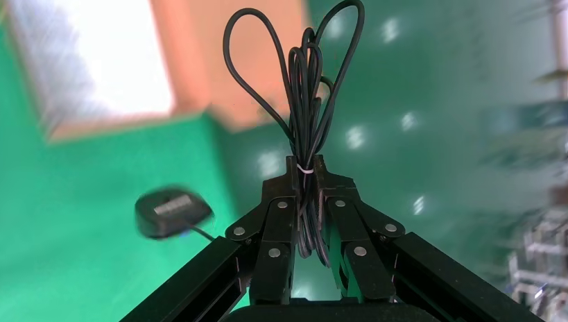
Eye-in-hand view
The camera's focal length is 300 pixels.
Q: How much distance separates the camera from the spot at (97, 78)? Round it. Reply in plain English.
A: Along the camera's viewing axis, the spot at (97, 78) is 15 in out.
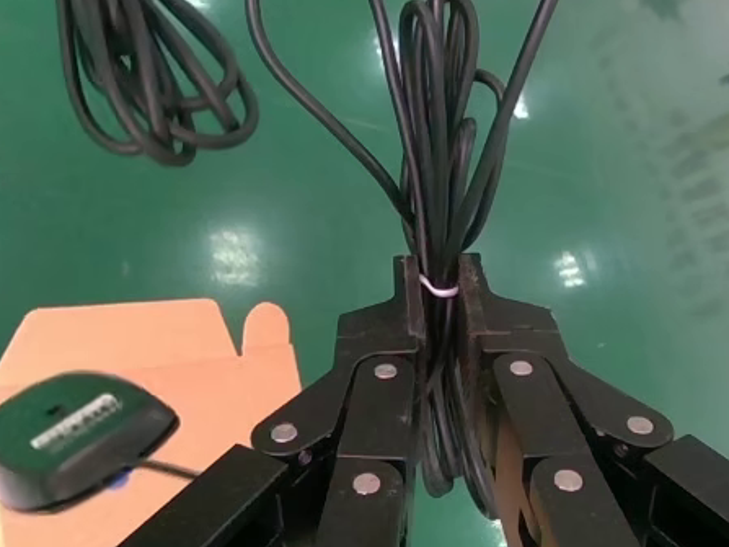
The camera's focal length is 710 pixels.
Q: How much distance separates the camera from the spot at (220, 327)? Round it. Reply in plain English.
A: Along the camera's viewing axis, the spot at (220, 327) is 21 in out.
